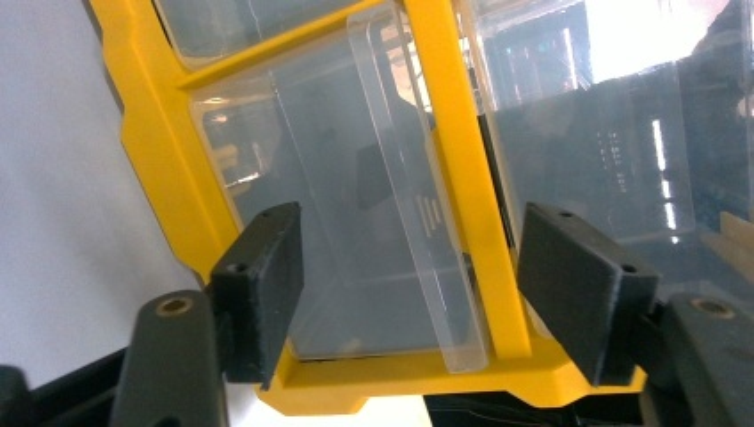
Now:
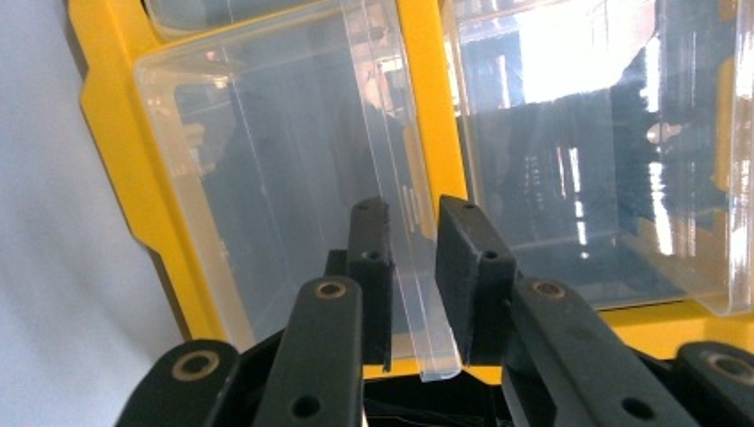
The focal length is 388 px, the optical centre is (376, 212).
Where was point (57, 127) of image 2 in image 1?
[101, 163]
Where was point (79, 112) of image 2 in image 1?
[120, 147]
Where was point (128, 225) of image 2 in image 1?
[172, 247]
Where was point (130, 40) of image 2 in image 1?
[157, 75]
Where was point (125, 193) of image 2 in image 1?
[165, 218]
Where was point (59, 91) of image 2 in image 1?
[102, 130]
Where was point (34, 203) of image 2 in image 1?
[84, 236]
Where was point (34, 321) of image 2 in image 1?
[89, 343]
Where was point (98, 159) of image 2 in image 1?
[140, 188]
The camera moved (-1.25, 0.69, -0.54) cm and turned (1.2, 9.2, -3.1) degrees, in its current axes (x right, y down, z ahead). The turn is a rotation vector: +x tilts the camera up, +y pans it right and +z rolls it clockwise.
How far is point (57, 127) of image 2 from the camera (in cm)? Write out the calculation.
Same point in image 1: (101, 163)
Lens distortion: small
With the camera's turn undone = (101, 163) rotated by (-1.2, -9.2, 3.1) degrees = (-1, 146)
Disparity in x = -1 - 57 = -58 px
Pixels from centre = -1 - 376 = -377 px
Depth = (focal length * move right - pixels from centre * move ahead) / disparity = (388 * (-1.25) - (-377) * (-0.54)) / (-58) = (-485 - 203.58) / (-58) = -688.58 / (-58) = 11.9 cm
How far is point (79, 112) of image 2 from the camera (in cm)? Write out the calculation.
Same point in image 1: (120, 147)
Lens distortion: small
With the camera's turn undone = (120, 147) rotated by (-1.2, -9.2, 3.1) degrees = (25, 130)
Disparity in x = 25 - 79 = -54 px
Pixels from centre = 25 - 376 = -351 px
Depth = (focal length * move right - pixels from centre * move ahead) / disparity = (388 * (-1.25) - (-351) * (-0.54)) / (-54) = (-485 - 189.54) / (-54) = -674.54 / (-54) = 12.5 cm
